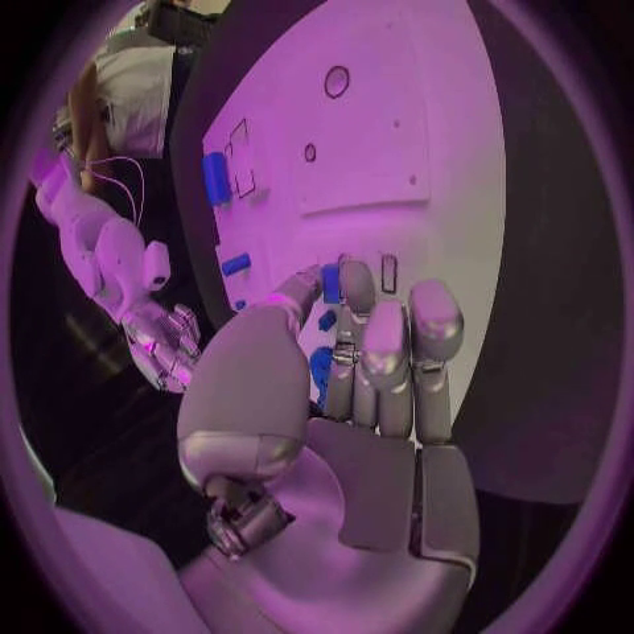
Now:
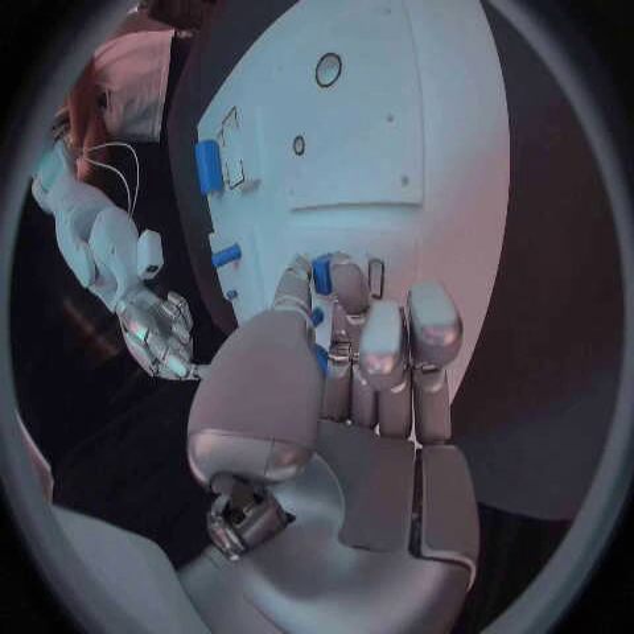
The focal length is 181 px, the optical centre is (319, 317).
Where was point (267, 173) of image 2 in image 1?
[277, 181]
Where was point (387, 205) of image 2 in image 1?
[397, 205]
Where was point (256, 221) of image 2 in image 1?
[266, 229]
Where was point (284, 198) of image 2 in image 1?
[295, 205]
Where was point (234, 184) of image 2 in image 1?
[244, 193]
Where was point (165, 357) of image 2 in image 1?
[173, 369]
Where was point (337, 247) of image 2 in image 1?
[349, 249]
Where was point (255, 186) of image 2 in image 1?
[265, 195]
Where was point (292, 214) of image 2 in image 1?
[303, 220]
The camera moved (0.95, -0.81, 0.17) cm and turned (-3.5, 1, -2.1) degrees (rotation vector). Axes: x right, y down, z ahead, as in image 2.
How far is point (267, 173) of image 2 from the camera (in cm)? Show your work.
Match in image 1: (277, 181)
Lens distortion: too large to triangulate
Depth ≈ 14.8 cm
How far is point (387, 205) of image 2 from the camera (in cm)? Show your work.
Match in image 1: (397, 205)
Lens distortion: too large to triangulate
Depth ≈ 10.1 cm
